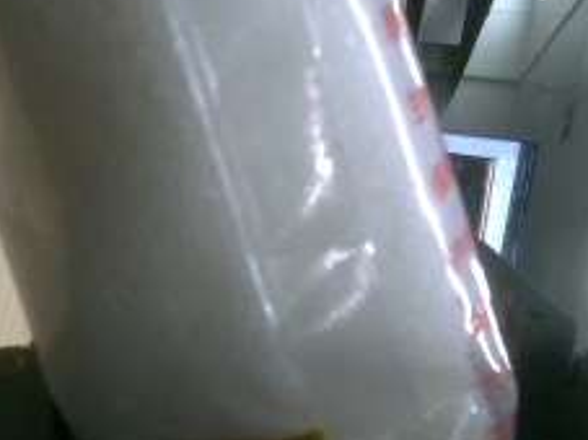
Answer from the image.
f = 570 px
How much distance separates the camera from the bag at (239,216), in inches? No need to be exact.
about 2 in
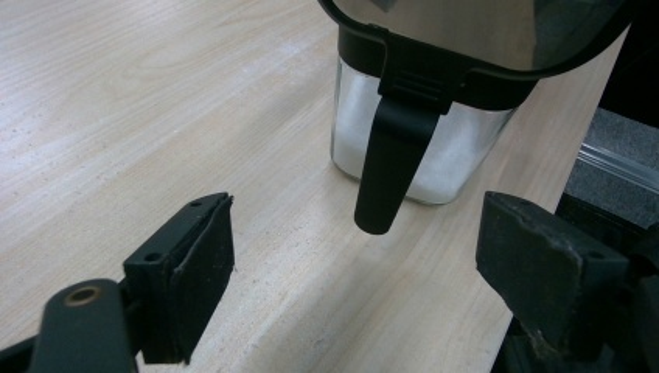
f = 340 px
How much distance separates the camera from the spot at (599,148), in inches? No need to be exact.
about 40 in
